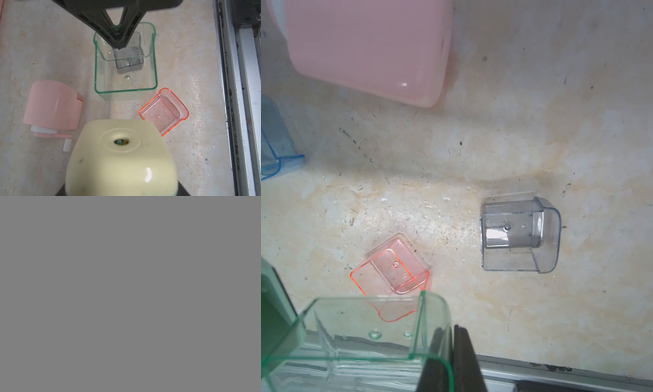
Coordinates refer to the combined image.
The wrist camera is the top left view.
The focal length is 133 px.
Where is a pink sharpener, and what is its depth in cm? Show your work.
Pixel: (53, 106)
Edge pixels: (26, 107), (78, 121)
Apparent size = sqrt((78 - 26)^2 + (121 - 107)^2) = 54 px
True size: about 7.9 cm
Distance = focal length * true size / apparent size = 133 * 7.9 / 54 = 19.5 cm
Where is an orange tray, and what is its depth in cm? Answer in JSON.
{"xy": [164, 111], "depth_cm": 22.8}
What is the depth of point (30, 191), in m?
0.230
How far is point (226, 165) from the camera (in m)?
0.200
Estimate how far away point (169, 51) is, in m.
0.254
